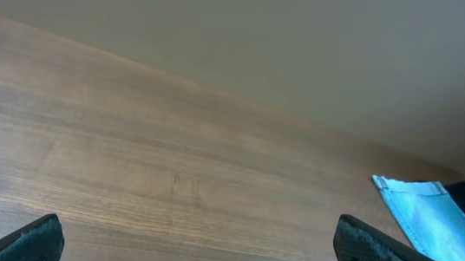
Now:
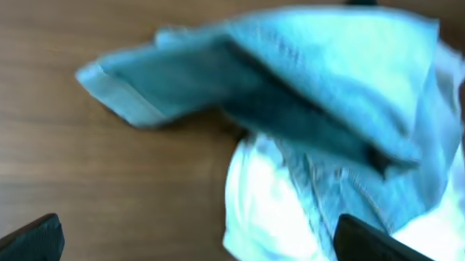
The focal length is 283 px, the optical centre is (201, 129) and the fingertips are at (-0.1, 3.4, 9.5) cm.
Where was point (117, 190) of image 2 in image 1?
[193, 251]
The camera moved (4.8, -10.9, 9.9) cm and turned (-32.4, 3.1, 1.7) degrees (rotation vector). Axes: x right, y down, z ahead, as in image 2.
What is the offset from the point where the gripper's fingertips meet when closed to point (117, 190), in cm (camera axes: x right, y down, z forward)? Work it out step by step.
In image 1: (193, 251)
Lens distortion: small
Corrected for the turn = (193, 251) rotated by (32.4, -3.1, -1.7) degrees = (179, 84)
Disparity in y = 84 - 190 = -106 px
Pixels from centre = 84 - 129 = -45 px
Depth = (focal length * move down - pixels from centre * move ahead) / disparity = (283 * (-10.9) - (-45) * 9.9) / (-106) = (-3084.7 - (-445.5)) / (-106) = -2639.2 / (-106) = 24.9 cm
Right of the camera = (x - centre x) * depth / focal length = (117 - 201) * 24.9 / 283 = -7.4 cm
Down from the camera = (y - centre y) * depth / focal length = (190 - 129) * 24.9 / 283 = 5.4 cm
From the fingertips = (right, down, depth) - fingertips = (-7.4, 5.4, 24.9) - (-0.1, 3.4, 9.5) = (-7.3, 2.0, 15.4) cm
Between the fingers? no
